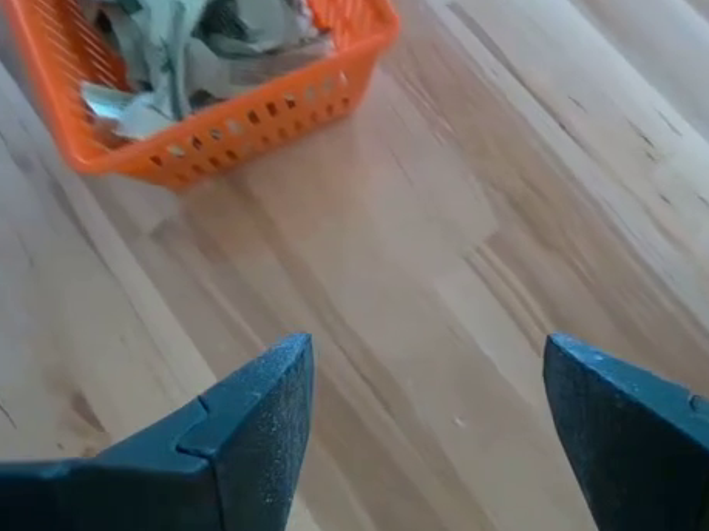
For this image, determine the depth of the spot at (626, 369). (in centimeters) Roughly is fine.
I'd say 8cm.

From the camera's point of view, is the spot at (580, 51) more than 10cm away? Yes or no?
Yes.

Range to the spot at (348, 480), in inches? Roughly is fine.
Close to 7in.

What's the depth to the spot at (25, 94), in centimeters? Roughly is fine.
Close to 23cm.

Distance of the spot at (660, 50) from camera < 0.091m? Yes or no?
No.

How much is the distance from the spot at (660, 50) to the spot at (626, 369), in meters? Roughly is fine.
Just about 0.20m.

